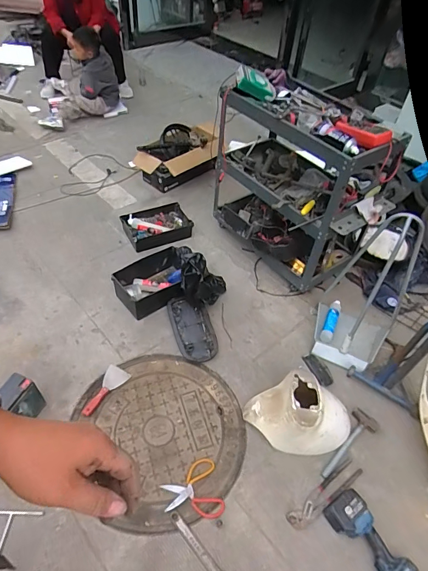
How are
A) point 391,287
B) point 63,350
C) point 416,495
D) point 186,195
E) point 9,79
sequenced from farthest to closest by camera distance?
point 9,79 > point 186,195 > point 391,287 > point 63,350 > point 416,495

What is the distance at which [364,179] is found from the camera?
2.155m

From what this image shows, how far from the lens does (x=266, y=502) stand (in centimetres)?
114.0

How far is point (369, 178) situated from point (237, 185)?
2.647 ft

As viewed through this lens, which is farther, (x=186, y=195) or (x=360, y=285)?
(x=186, y=195)

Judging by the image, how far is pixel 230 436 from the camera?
4.144 feet

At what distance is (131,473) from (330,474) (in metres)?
1.066

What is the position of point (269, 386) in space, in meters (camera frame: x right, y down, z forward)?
(0.203, 0.367, 1.382)

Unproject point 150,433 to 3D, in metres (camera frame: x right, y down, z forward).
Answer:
(-0.210, 0.490, 1.257)

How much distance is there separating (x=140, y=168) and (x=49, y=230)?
23.00 inches

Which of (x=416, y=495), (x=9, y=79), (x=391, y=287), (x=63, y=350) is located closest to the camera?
(x=416, y=495)

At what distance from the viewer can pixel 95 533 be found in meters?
1.058

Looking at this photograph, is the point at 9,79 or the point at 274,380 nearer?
the point at 274,380

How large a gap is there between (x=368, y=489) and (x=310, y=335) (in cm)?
56.6

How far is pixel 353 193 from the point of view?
1554mm

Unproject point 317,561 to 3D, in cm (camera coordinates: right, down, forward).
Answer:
(29.0, 77.0, 105.9)

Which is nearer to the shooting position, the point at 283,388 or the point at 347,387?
the point at 283,388

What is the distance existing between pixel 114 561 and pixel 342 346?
102.0 centimetres

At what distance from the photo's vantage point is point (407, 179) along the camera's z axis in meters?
2.203

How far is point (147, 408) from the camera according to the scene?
131.0cm

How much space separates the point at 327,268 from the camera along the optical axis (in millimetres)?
1703

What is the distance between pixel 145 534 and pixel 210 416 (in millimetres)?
389

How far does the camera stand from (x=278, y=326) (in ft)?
5.176
